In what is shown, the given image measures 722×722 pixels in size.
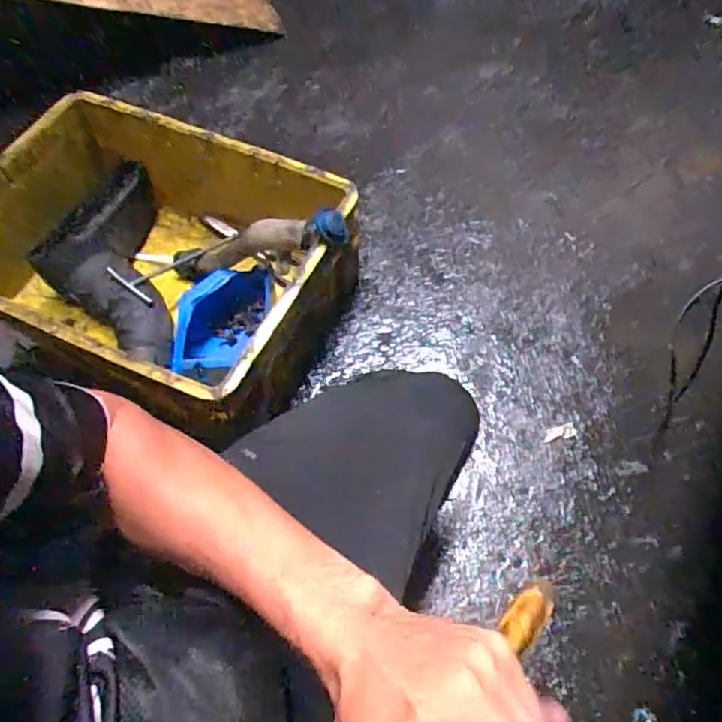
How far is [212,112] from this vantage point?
1.341 metres

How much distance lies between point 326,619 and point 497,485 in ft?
2.010

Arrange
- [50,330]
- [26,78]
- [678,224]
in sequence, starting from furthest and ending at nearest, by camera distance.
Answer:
[26,78], [678,224], [50,330]

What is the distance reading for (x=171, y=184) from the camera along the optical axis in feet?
3.592

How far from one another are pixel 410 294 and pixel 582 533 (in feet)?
1.634

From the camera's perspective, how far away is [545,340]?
103.0 cm

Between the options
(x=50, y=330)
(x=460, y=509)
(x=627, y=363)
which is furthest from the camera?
(x=627, y=363)

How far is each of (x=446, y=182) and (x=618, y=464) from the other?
2.179 ft

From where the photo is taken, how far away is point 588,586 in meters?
0.824

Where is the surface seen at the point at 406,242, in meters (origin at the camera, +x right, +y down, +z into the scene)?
(0.095, -0.249, 1.228)

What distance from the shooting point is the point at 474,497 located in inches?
34.63

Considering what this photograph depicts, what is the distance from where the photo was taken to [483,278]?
3.641 ft

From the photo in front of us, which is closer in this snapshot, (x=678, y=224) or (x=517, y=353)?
(x=517, y=353)

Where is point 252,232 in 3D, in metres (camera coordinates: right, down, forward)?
(-0.178, -0.211, 0.960)

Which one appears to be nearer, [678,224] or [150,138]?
[150,138]

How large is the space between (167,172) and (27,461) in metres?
0.868

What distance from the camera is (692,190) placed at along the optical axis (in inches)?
47.70

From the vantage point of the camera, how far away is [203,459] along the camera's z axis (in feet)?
1.327

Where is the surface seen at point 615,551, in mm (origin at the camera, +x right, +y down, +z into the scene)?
(364, 273, 840)

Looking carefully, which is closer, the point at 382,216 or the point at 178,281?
the point at 178,281

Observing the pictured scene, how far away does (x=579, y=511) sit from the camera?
869mm

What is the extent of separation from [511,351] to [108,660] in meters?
0.790

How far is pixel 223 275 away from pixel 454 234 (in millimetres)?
507
